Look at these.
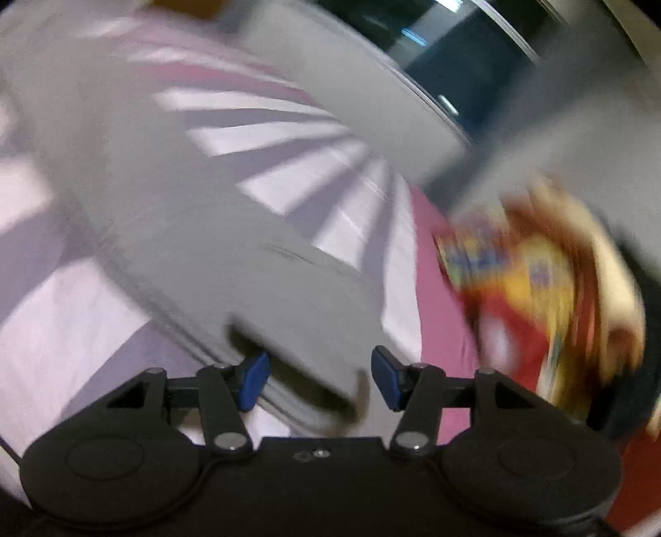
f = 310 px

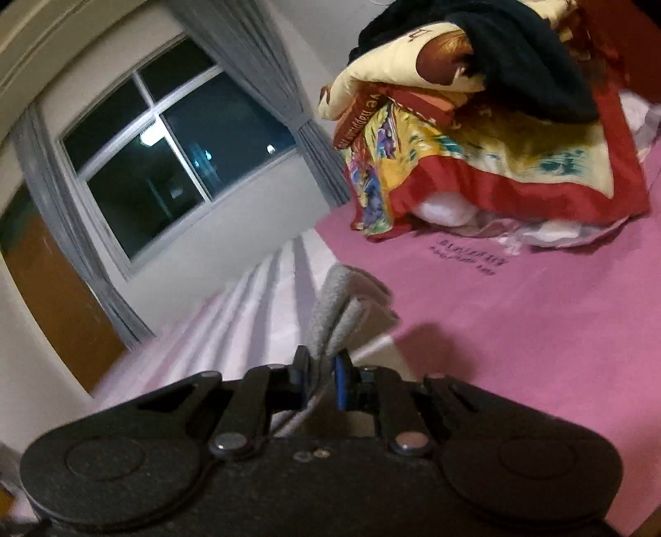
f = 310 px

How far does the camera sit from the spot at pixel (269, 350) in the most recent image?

0.46 meters.

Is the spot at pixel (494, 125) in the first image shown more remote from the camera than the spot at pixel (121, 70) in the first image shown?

Yes.

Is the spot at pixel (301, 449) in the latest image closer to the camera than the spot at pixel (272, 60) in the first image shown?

Yes.

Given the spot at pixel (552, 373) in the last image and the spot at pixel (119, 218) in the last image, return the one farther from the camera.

The spot at pixel (119, 218) in the last image.

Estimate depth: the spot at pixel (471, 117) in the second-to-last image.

1.69 meters.

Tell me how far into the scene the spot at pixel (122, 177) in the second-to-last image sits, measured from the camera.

0.18 meters.

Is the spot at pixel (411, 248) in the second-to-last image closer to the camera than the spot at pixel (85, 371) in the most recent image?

Yes.

